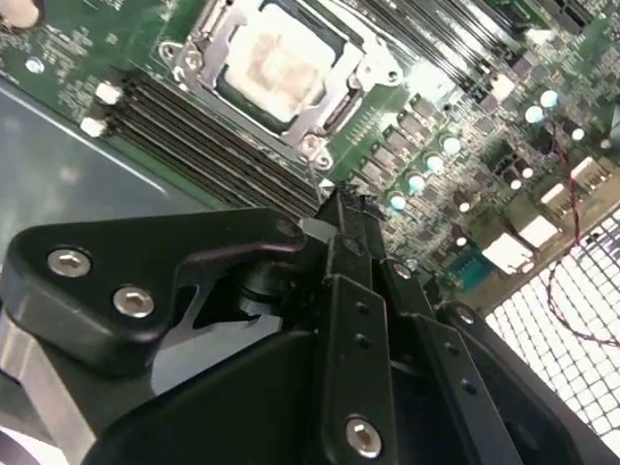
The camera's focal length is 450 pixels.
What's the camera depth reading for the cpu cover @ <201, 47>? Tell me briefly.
Approximately 21.4 cm.

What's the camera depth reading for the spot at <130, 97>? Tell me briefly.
Approximately 22.7 cm.

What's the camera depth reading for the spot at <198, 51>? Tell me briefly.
Approximately 21.4 cm.

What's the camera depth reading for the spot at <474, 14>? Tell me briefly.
Approximately 20.1 cm.

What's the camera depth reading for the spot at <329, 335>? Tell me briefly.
Approximately 7.9 cm.

